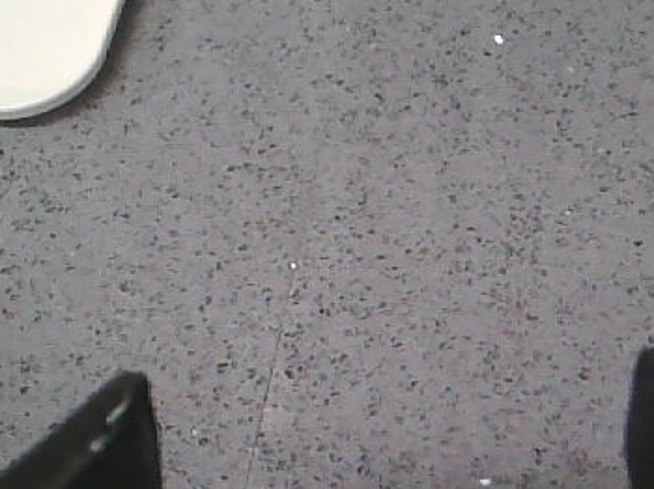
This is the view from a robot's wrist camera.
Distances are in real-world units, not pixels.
What's the distance between the spot at x=361, y=200 and the spot at x=393, y=157?
approx. 2.2 centimeters
In this picture, how far from the camera is the spot at x=615, y=99?
approx. 35.3 centimeters
Depth of the spot at x=393, y=157 from the viewer?
approx. 34.5 centimeters
From the camera, how far is the spot at x=361, y=200?
approx. 33.6 centimeters
Estimate the distance from the camera to the spot at x=185, y=398.
approx. 30.4 centimeters
depth of the spot at x=464, y=180
approx. 33.8 centimeters
So how far away from us is the spot at x=458, y=196 in this picture?
approx. 33.5 centimeters
